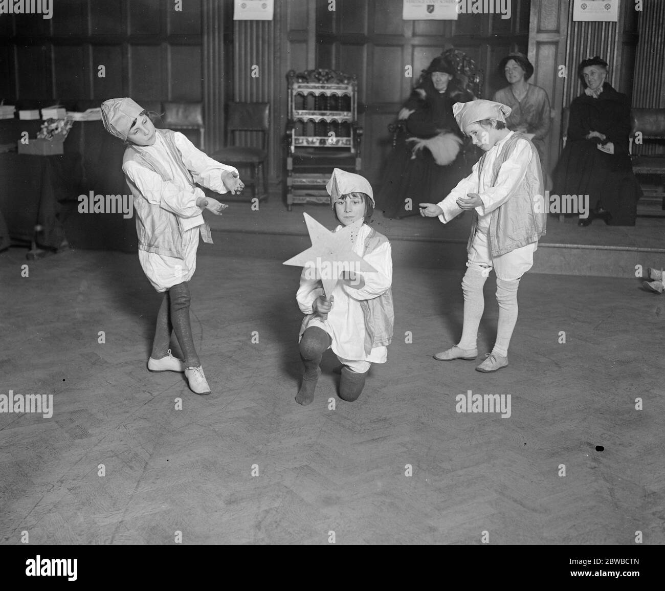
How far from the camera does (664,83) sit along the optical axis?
7.11 m

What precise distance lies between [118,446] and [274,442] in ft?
1.91

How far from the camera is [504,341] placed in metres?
3.81

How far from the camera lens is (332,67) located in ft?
24.7

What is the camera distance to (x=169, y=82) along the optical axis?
7.80 metres

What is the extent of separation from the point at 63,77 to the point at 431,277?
4616mm

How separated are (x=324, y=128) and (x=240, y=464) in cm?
500

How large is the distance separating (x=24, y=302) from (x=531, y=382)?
3.08 metres

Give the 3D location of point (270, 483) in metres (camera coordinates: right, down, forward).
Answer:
(-0.21, 0.64, 2.71)

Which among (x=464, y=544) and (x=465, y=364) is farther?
(x=465, y=364)

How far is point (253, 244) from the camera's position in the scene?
237 inches

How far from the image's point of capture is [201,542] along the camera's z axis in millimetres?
2361

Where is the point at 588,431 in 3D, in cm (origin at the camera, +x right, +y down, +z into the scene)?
(101, 54, 316)

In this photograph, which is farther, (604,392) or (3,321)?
(3,321)

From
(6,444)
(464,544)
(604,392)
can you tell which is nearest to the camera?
(464,544)

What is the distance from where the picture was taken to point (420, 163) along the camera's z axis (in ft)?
21.2

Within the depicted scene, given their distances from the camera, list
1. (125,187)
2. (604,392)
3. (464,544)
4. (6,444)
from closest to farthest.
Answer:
(464,544)
(6,444)
(604,392)
(125,187)

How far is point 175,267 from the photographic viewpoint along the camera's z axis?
3408 millimetres

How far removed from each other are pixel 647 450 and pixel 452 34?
5271 mm

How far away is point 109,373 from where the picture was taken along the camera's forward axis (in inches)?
148

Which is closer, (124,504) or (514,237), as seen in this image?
(124,504)

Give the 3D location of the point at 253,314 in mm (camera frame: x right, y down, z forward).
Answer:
(-456, 113, 4656)

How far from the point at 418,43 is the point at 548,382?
463 cm
